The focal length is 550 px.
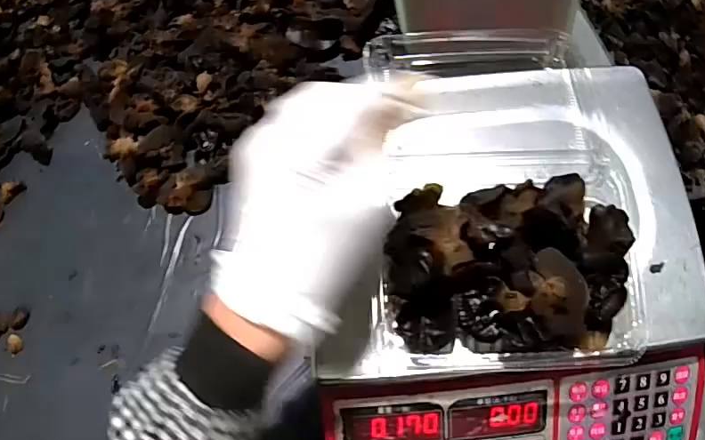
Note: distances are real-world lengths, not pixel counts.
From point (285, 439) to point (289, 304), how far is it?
23.3 cm

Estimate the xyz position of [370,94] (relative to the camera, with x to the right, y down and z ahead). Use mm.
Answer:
(10, -62, 265)

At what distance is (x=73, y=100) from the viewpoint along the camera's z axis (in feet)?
1.970

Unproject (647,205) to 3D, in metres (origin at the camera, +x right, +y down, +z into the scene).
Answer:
(0.218, -0.017, 0.361)

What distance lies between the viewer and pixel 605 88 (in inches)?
15.72

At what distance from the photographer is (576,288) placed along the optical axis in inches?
12.08

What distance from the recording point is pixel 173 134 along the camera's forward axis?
21.05 inches

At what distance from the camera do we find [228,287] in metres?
0.261

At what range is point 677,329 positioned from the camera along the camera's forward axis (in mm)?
326

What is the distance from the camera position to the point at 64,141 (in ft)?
1.942

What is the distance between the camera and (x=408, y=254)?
31.6cm

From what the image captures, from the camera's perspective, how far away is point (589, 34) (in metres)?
0.567

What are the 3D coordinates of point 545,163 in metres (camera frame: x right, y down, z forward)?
(0.138, -0.043, 0.373)
